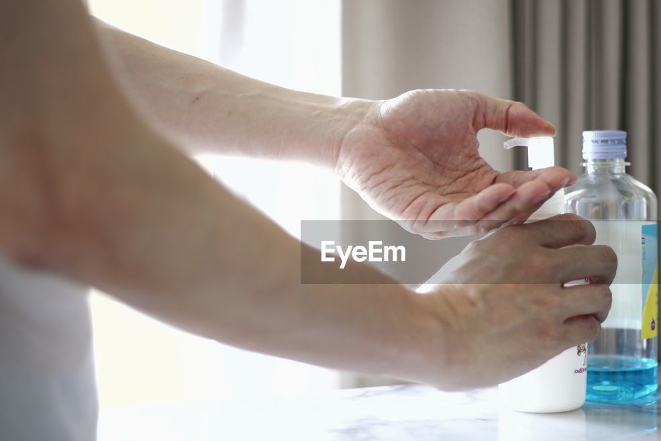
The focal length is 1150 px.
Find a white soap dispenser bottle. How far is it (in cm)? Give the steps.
Pixel: (565, 366)
Endpoints: (542, 136), (549, 412)
Apparent size = sqrt((549 - 542)**2 + (412 - 136)**2) = 276 px
Actual size ~ 20.5 cm
Distance from the camera = focal length * actual size / apparent size = 1150 * 20.5 / 276 = 85.4 cm
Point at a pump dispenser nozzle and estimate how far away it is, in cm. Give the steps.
Pixel: (537, 162)
Endpoints: (531, 136), (554, 214)
Apparent size = sqrt((554 - 531)**2 + (214 - 136)**2) = 81 px
Actual size ~ 6.0 cm
Distance from the camera = focal length * actual size / apparent size = 1150 * 6.0 / 81 = 85.2 cm
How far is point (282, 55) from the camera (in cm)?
112.7
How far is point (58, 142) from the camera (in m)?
0.530
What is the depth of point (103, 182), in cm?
53.6
